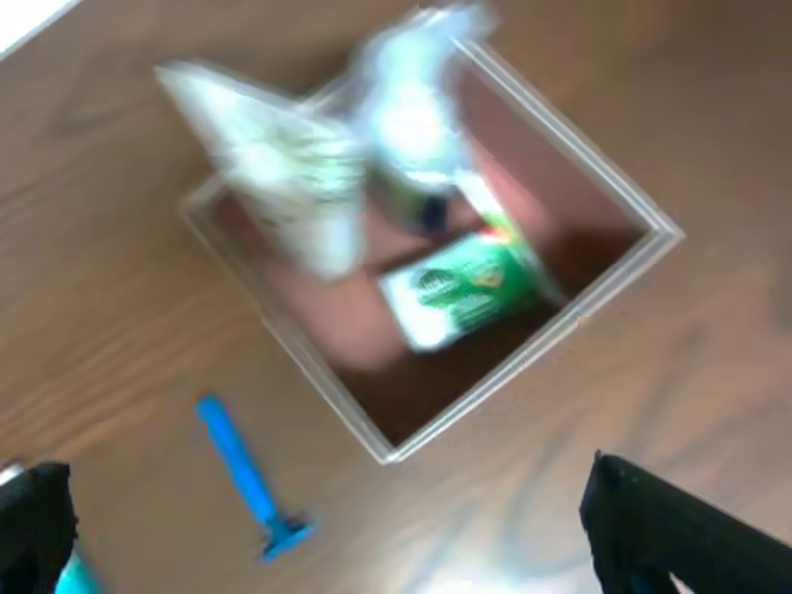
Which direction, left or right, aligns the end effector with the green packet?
right

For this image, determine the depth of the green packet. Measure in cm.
34.5

